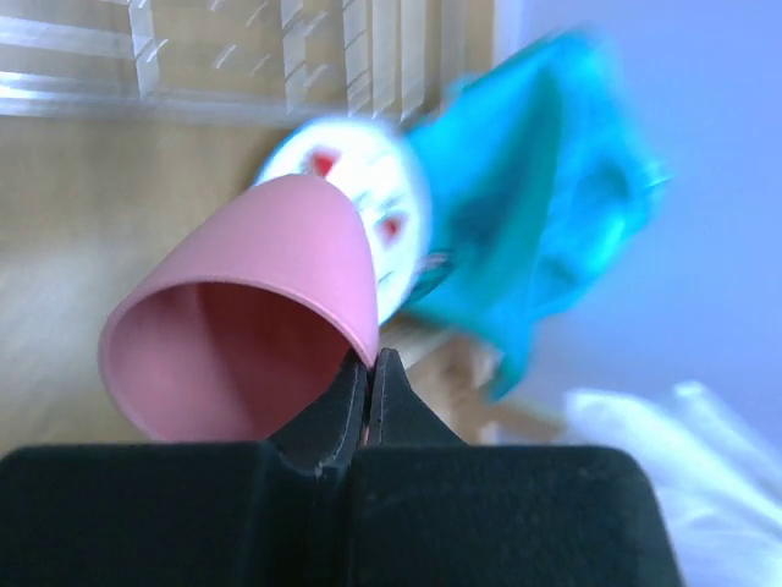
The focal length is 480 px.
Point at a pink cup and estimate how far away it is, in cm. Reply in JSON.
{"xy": [240, 329], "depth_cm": 18.5}
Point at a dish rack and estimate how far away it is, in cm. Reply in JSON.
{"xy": [246, 61], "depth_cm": 36.2}
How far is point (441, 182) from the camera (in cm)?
47.3
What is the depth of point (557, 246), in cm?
48.4
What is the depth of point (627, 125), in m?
0.41
